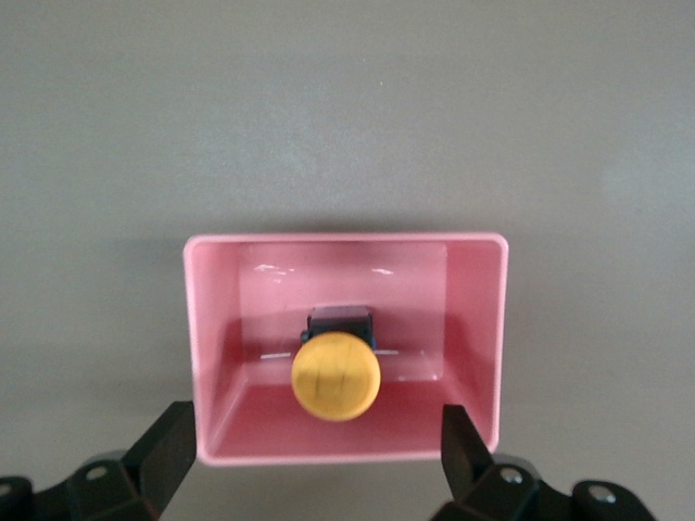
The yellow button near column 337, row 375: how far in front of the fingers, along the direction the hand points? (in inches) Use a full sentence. The axial distance from the jaws to the yellow button near column 337, row 375 is 0.6 in.
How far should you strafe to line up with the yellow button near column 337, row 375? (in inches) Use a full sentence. Lining my fingers up with the yellow button near column 337, row 375 takes a sideways move of 0.2 in to the right.
